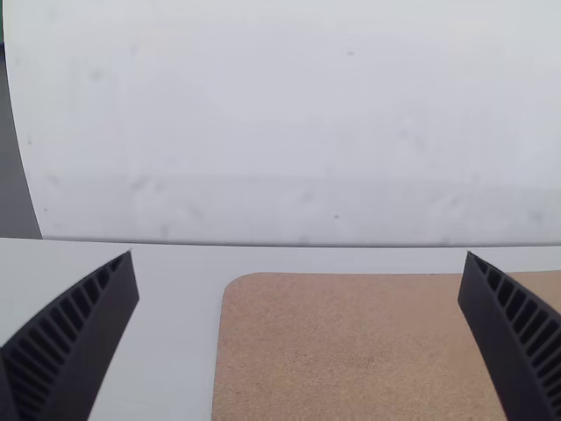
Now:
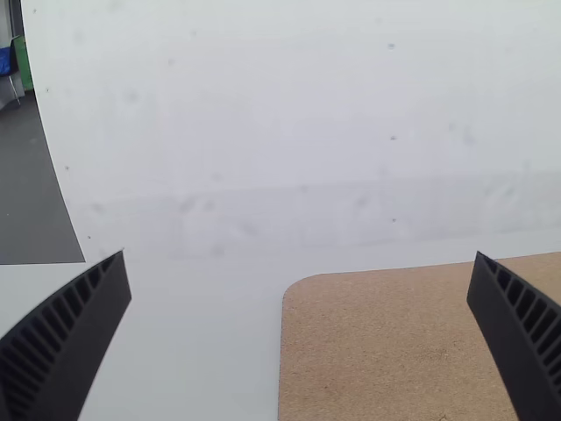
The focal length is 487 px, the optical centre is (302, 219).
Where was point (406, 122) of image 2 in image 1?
[359, 126]
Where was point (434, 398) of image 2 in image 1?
[358, 404]
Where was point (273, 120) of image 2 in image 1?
[230, 112]
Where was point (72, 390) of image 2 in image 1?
on the gripper
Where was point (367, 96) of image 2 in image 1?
[324, 98]
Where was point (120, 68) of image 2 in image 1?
[89, 49]
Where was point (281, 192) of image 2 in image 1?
[230, 181]
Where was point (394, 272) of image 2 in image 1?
[330, 277]
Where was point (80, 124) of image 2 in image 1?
[45, 99]
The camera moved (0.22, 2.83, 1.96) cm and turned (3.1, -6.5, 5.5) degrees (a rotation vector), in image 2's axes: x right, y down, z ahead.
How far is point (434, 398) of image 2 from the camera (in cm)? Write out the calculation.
Match in image 1: (358, 404)
Lens distortion: too large to triangulate
Depth ≈ 33.0 cm
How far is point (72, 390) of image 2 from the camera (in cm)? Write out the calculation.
Match in image 1: it moves with the camera, so can't triangulate
Depth ≈ 8.5 cm
